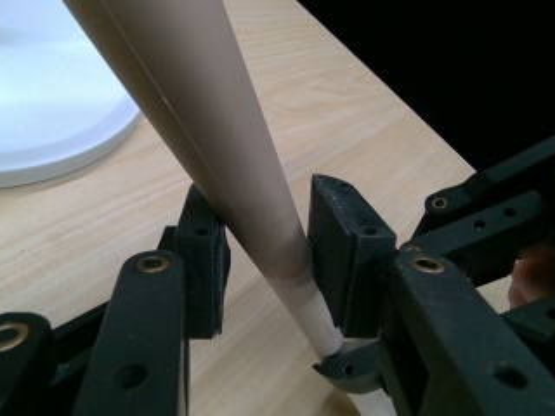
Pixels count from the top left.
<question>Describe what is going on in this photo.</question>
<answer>A black gripper has its two jaws on either side of a long beige rod above a light wooden surface. Part of a white, rounded object is visible at the upper left, and the upper right is dark. A bit of what looks like a person's skin shows at the right edge.</answer>
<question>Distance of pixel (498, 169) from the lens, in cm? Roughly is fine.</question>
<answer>15cm, roughly.</answer>
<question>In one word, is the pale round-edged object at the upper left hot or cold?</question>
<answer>Unknown</answer>
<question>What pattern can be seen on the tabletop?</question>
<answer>Light wood grain</answer>
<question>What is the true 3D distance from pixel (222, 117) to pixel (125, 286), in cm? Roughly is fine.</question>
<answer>Roughly 4cm in a straight line.</answer>
